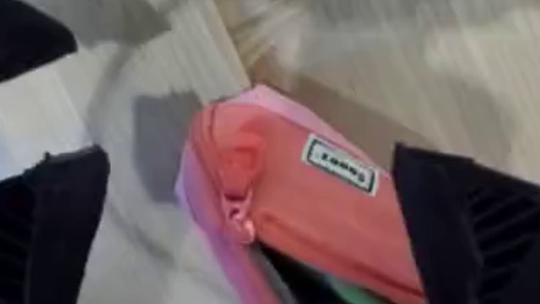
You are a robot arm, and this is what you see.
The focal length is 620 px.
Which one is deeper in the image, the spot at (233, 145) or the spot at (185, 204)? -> the spot at (185, 204)
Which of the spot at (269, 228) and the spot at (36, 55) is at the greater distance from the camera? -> the spot at (269, 228)
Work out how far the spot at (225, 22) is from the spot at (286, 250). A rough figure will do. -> 13 centimetres
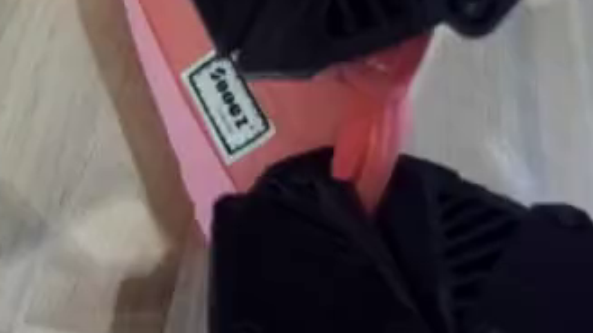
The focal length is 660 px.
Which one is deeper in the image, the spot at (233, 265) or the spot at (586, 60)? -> the spot at (586, 60)
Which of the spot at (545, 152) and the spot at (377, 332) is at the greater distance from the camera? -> the spot at (545, 152)
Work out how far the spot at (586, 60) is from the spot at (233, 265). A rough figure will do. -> 30 centimetres
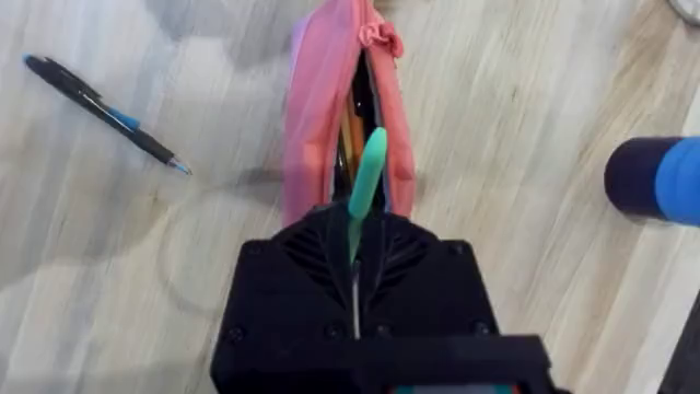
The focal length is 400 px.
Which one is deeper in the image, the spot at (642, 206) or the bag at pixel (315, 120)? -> the spot at (642, 206)
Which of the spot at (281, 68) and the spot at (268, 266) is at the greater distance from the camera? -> the spot at (281, 68)
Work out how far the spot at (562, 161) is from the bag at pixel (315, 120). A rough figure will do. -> 25 centimetres
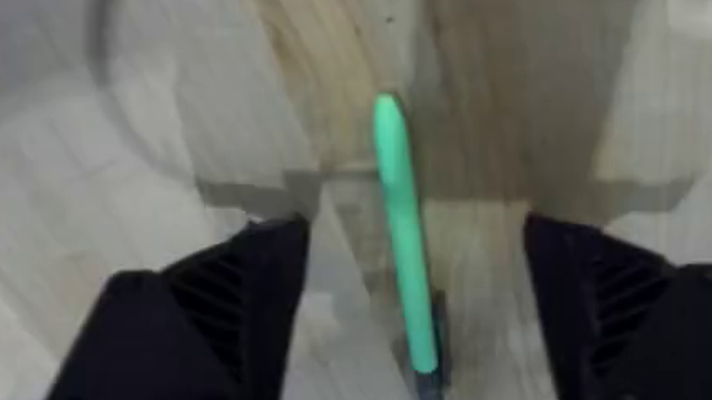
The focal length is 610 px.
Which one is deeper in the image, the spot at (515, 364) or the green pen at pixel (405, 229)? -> the spot at (515, 364)
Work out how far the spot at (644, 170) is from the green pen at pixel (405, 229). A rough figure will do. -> 8 centimetres
